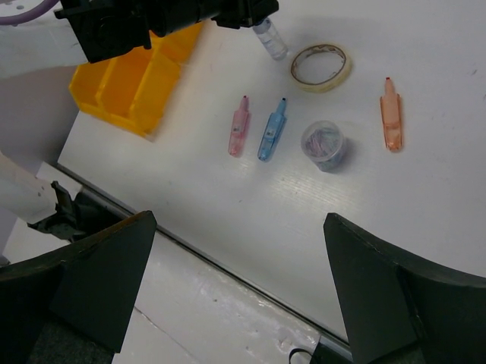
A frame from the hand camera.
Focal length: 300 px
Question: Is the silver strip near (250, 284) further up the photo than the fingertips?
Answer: No.

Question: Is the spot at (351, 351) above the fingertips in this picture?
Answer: No.

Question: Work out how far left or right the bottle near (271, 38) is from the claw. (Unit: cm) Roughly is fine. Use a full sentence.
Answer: Compared with the fingertips, the bottle near (271, 38) sits off to the side by 4 cm right.

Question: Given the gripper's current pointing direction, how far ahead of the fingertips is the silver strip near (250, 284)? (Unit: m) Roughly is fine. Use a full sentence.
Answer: Ignoring sideways offset, the silver strip near (250, 284) is ahead of the fingertips along the tool axis by 0.10 m.

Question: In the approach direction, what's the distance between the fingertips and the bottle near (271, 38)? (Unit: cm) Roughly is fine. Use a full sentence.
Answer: Depth-wise, along the approach, the bottle near (271, 38) lies in front of the fingers by 42 cm.

